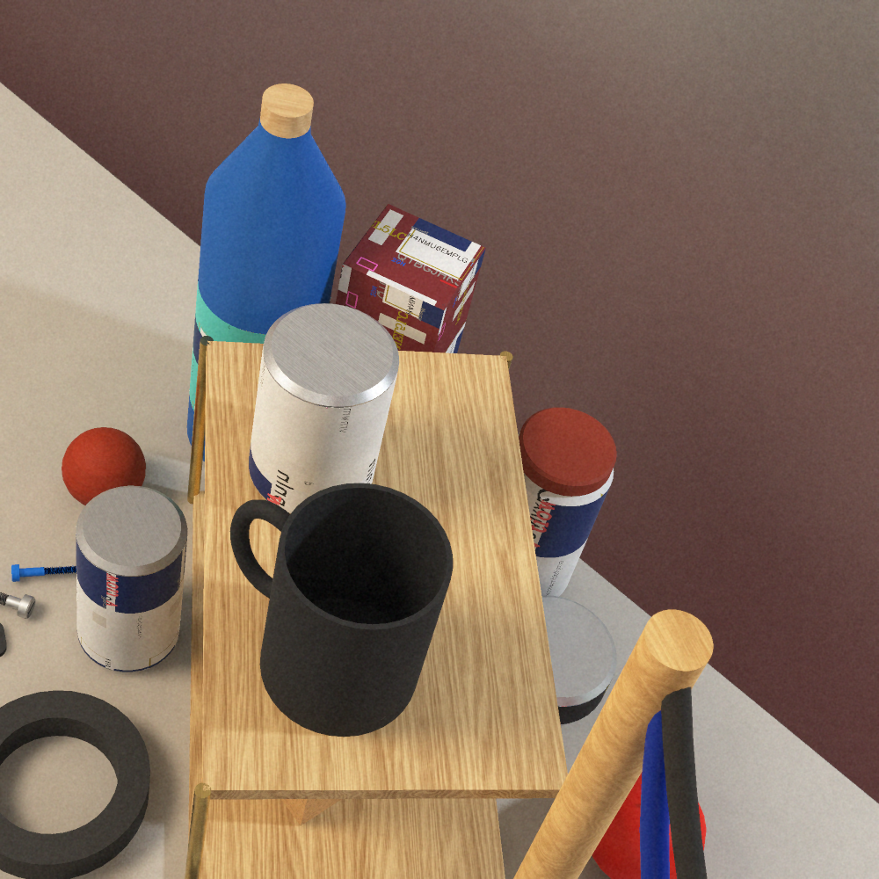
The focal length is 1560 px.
1. The surface at [146, 174] further away than the bolt at [39, 571]? Reply YES or NO.
YES.
2. Using depth, how far is the surface at [829, 677] from the surface at [147, 553]? [m]
About 0.8 m.
3. I'd like the distance from the camera to the can at [129, 577]. [m]
About 0.9 m.
4. Estimate the distance between the camera and the surface at [744, 334]. [m]
About 1.3 m.
5. Report the depth value at the surface at [147, 553]. [m]
About 0.9 m.
6. Can you tell how far the surface at [195, 561] is from the camera? [m]
About 1.1 m.
7. What's the camera depth reading for the surface at [829, 677]? [m]
About 1.5 m.
8. How far off is the surface at [146, 174] from the can at [129, 577]? [m]
About 1.0 m.
